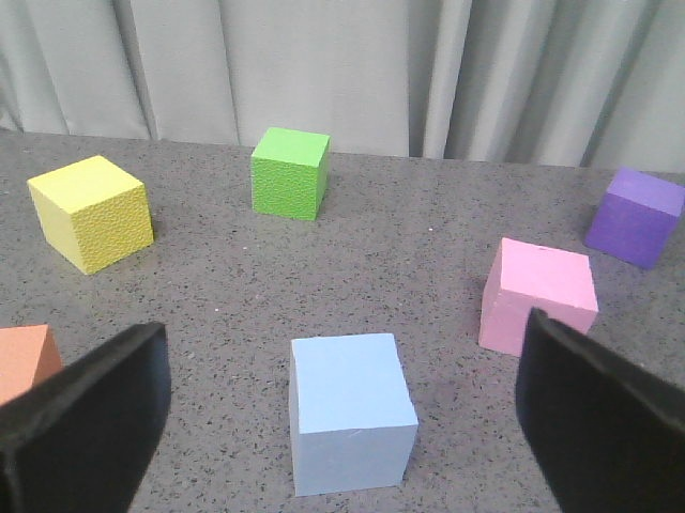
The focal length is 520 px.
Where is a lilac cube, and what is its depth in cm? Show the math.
Location: (640, 208)
Edge pixels: (620, 258), (652, 176)
Span in pixels = √((652 − 620)² + (258 − 176)²) = 88 px
Physical span ≈ 8.1 cm
Depth = focal length × physical span / span in pixels = 520 × 8.1 / 88 = 47.9 cm
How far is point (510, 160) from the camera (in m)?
0.673
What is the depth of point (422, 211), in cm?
52.1
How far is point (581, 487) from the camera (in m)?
0.082
